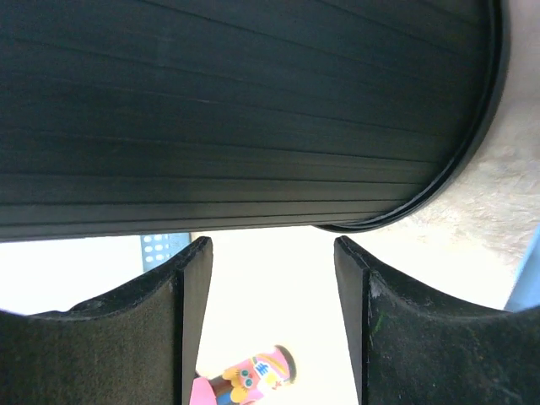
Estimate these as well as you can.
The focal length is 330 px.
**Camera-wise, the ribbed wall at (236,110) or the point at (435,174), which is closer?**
ribbed wall at (236,110)

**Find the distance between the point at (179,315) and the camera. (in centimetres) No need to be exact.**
10

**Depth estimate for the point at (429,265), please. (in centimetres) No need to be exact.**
23

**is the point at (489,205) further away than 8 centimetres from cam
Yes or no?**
yes

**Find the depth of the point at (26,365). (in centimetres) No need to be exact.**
4

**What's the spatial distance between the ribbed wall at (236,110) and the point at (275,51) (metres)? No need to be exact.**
0.02

